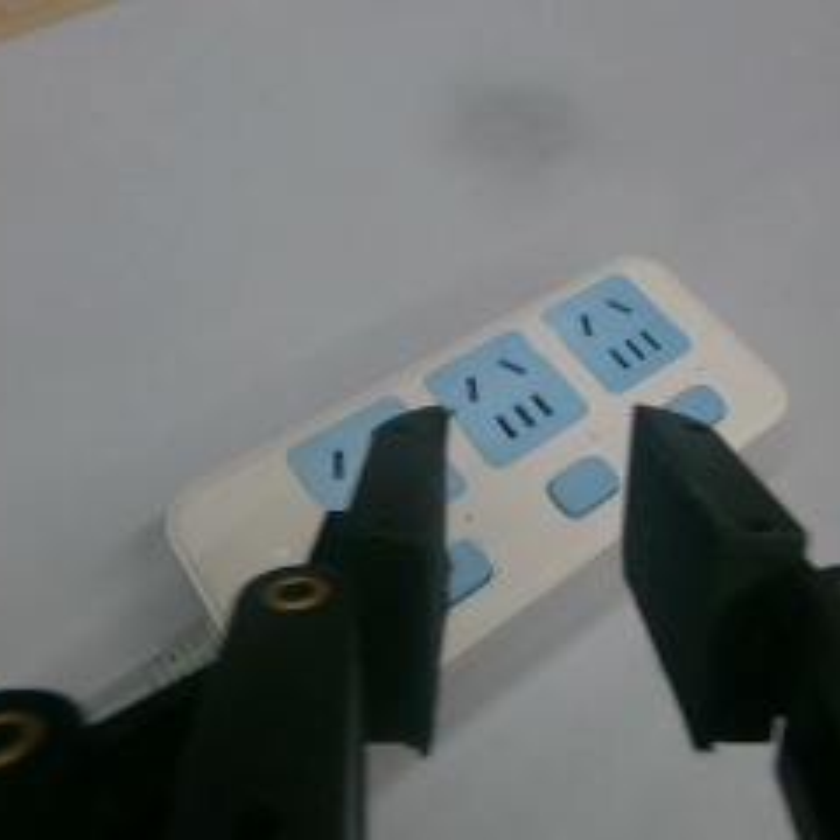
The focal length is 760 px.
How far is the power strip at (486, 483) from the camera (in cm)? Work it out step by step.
Actual span ≈ 7.1 cm
Edges: (422, 361), (544, 593)
Apparent span = √((544 − 422)² + (593 − 361)²) = 262 px
Distance from the camera = focal length × actual span / apparent span = 760 × 7.1 / 262 = 20.6 cm
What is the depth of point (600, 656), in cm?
20.6
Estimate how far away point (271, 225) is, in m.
0.27
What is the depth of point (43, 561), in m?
0.20
